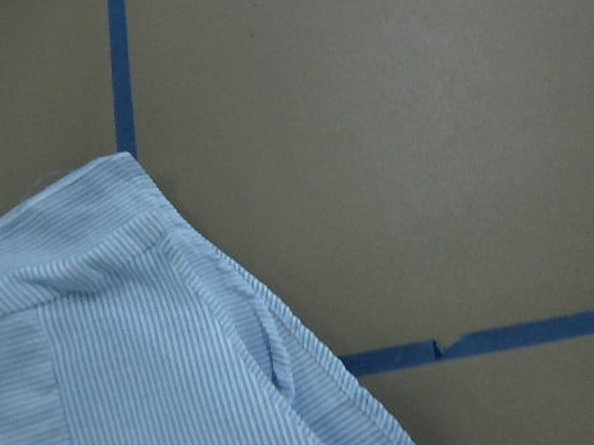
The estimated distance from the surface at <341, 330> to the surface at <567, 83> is 16.7 cm.
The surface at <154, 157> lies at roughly 29.9 cm from the camera.
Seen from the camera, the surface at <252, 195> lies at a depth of 28.6 cm.
